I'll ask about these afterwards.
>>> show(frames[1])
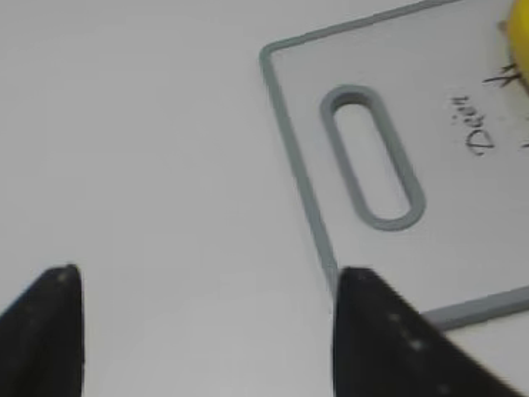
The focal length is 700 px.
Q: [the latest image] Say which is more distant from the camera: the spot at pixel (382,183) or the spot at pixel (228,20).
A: The spot at pixel (228,20).
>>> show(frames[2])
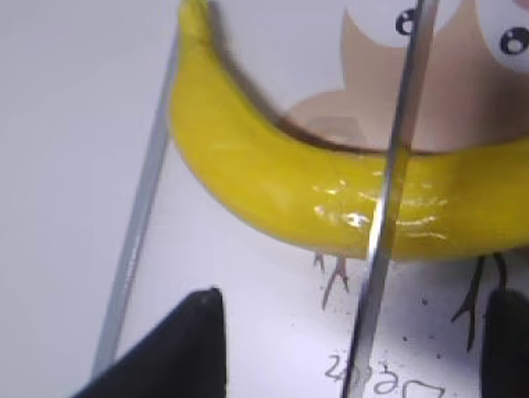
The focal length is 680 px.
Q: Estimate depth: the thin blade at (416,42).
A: 25.7 centimetres.
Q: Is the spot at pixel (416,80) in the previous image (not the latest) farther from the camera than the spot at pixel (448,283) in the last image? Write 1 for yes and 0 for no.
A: 1
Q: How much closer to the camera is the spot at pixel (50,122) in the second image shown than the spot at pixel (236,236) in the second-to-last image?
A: 11.0 centimetres.
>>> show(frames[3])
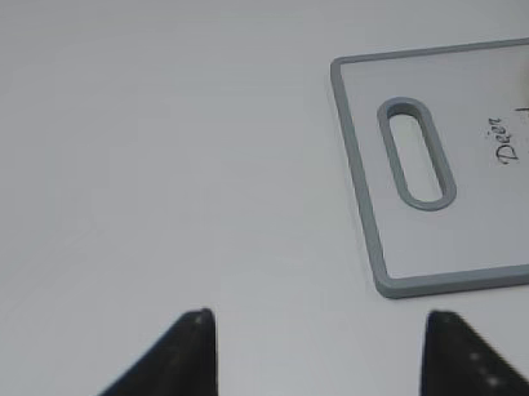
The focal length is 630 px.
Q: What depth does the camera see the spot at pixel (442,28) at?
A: 54.0 centimetres.
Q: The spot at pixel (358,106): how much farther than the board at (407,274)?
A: 9.7 centimetres.
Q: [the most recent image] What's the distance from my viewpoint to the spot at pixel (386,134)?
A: 45.4 centimetres.
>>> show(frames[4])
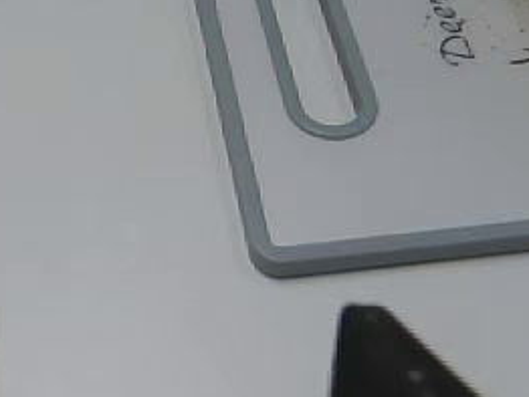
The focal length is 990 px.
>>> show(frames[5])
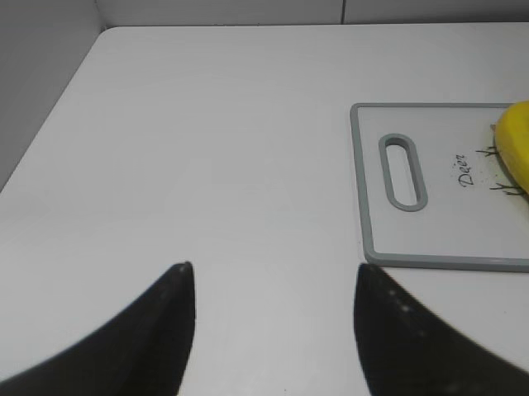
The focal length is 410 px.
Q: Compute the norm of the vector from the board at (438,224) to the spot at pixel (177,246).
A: 24.9 centimetres.
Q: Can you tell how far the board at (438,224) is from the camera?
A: 38.8 centimetres.
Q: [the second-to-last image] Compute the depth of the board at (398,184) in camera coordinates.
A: 40.7 centimetres.
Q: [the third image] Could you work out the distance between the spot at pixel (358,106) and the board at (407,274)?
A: 15.2 centimetres.
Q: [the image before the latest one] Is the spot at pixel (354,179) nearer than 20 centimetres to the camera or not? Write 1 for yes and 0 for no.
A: 0
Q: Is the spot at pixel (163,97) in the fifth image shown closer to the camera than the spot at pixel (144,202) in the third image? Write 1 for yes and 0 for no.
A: 0
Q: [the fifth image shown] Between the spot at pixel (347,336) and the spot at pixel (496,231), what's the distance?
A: 17.5 centimetres.
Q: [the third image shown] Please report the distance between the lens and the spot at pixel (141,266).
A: 40.7 centimetres.
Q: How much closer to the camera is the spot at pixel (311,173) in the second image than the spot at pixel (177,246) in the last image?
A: 16.1 centimetres.
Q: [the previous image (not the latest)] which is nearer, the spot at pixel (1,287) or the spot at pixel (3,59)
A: The spot at pixel (1,287).
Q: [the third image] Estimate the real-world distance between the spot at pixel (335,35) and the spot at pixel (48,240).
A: 28.8 centimetres.
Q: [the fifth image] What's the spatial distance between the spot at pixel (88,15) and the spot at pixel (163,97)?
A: 23.2 centimetres.
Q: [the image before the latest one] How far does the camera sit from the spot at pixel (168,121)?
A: 42.2 centimetres.
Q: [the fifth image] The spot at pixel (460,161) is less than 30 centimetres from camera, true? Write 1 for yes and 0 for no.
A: 0
